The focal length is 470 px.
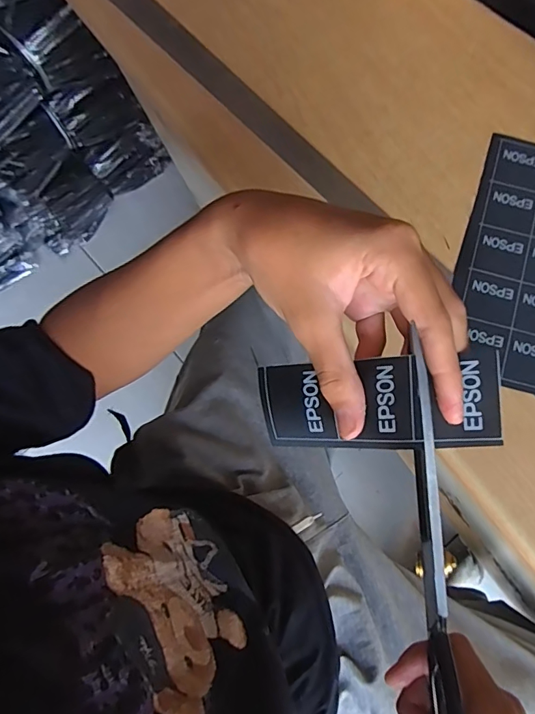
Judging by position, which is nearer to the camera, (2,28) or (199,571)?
(199,571)

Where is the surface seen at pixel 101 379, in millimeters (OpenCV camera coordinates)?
(-108, 19, 359)

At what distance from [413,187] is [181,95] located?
0.690 ft

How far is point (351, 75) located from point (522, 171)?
0.552 ft

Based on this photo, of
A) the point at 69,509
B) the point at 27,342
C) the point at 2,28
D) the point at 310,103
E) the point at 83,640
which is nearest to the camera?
the point at 83,640

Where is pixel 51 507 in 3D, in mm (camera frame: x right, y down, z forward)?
(-116, 88, 292)

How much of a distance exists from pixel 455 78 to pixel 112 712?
1.612 ft

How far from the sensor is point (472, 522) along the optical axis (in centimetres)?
63.7

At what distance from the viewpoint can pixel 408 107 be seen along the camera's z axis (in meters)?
0.398

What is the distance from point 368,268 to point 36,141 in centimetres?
110.6

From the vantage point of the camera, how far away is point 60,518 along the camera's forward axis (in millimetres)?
293

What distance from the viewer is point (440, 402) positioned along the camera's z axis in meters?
0.194

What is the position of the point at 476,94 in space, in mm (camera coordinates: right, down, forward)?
(181, -221, 384)

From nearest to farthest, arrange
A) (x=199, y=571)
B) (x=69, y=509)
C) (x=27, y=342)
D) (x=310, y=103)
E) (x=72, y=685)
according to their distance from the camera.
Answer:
(x=72, y=685)
(x=69, y=509)
(x=27, y=342)
(x=199, y=571)
(x=310, y=103)

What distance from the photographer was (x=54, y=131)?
1.130 meters

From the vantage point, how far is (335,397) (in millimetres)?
213

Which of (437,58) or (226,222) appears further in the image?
(437,58)

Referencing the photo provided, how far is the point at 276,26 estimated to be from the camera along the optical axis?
0.444 meters

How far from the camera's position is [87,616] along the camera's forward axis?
0.250 m

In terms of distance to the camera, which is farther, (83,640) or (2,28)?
(2,28)

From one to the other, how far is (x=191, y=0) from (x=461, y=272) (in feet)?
1.115

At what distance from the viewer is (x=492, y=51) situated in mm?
390

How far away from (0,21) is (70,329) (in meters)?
0.865
